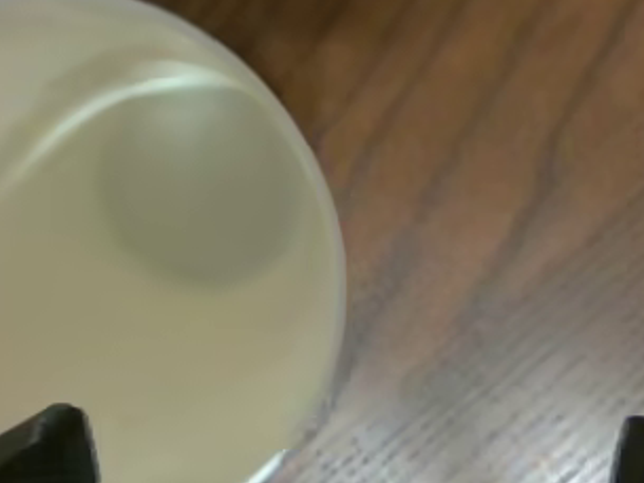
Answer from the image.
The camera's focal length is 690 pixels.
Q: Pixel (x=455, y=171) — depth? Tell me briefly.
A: Estimated at 0.170 meters.
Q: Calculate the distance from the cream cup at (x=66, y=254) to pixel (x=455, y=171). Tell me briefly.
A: About 0.099 meters, straight-line.
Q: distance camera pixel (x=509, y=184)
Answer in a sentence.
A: It's about 0.170 meters away.
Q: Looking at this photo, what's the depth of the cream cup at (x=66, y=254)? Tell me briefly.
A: Maybe 0.174 meters.
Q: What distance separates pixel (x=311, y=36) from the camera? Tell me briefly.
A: Close to 0.164 meters.
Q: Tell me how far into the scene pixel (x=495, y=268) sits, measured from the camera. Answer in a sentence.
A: Pixel (x=495, y=268) sits about 0.175 meters away.
